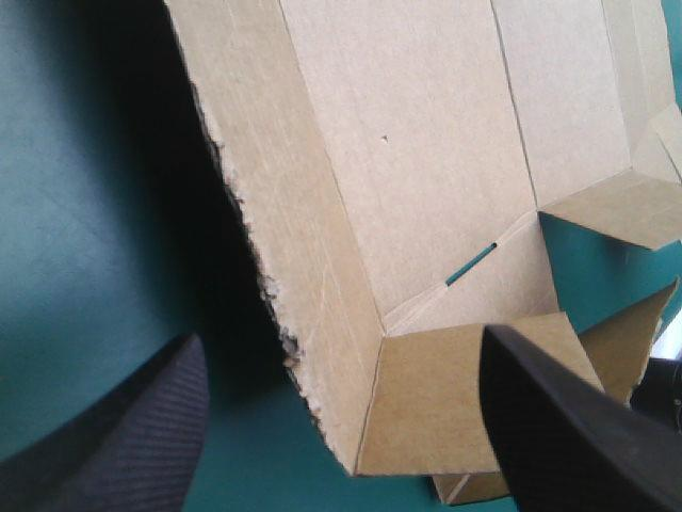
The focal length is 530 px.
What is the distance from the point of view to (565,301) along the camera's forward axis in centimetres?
40.6

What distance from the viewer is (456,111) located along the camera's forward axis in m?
0.317

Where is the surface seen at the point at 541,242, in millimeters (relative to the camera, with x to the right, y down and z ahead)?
(148, 9, 383)

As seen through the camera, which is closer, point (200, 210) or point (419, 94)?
point (200, 210)

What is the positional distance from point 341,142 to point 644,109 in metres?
0.415

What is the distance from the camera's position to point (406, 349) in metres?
0.242

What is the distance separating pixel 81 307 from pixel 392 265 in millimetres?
151

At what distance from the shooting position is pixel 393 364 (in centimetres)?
23.3

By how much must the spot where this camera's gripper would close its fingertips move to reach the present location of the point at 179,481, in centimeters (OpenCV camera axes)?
(-3.2, 1.7, -1.8)

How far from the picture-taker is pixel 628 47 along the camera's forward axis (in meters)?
0.506

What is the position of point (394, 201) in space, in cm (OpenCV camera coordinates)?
(3.0, -1.5, 27.7)

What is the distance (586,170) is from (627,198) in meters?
0.052

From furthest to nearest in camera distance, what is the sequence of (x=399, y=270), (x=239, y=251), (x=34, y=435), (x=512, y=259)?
(x=512, y=259) → (x=399, y=270) → (x=239, y=251) → (x=34, y=435)

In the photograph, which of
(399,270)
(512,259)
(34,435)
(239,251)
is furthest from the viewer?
(512,259)

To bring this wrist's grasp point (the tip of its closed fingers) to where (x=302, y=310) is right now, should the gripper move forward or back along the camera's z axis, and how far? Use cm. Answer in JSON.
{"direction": "forward", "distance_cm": 5.7}

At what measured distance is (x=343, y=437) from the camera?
180 millimetres

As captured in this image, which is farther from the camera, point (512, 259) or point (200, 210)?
point (512, 259)

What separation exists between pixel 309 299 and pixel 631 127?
1.442ft

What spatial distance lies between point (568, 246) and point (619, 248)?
10.0 centimetres

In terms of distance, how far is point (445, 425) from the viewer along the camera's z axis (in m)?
0.188

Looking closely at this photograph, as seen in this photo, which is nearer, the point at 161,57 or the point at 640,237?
the point at 161,57

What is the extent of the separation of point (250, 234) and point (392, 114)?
14.8 centimetres

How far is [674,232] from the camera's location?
31.6 cm

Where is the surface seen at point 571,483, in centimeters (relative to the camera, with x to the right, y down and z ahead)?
(3.4, 3.7, 7.8)

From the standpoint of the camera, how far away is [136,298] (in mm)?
186

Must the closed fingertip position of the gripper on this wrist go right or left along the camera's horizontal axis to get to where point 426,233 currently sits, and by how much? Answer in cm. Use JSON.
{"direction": "right", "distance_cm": 4.9}

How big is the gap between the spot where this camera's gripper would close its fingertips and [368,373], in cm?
10.6
